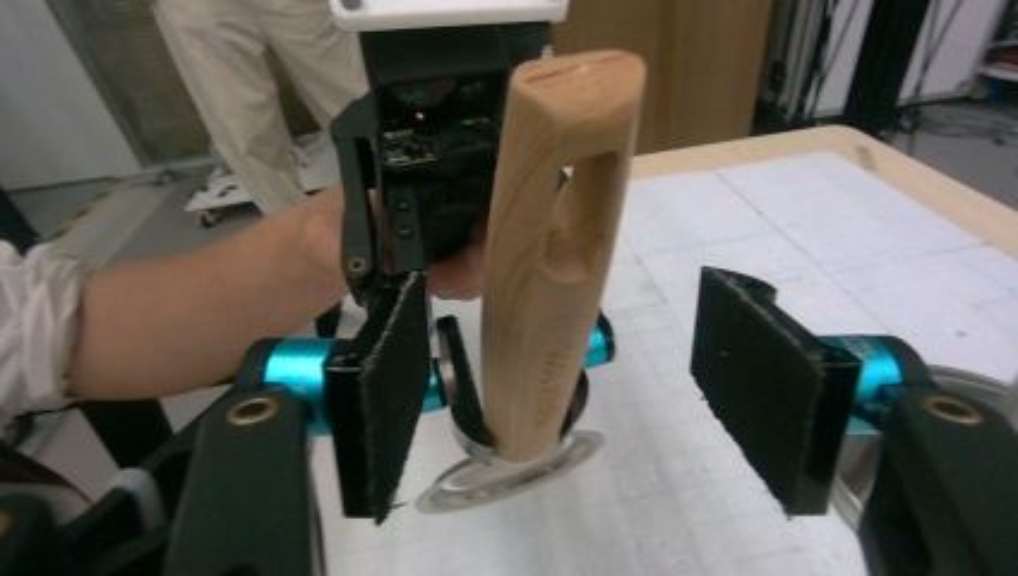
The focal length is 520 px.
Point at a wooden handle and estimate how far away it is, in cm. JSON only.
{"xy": [575, 92], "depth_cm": 6.7}
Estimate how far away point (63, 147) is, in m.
2.42
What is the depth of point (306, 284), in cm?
32.5
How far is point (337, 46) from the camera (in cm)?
114.2
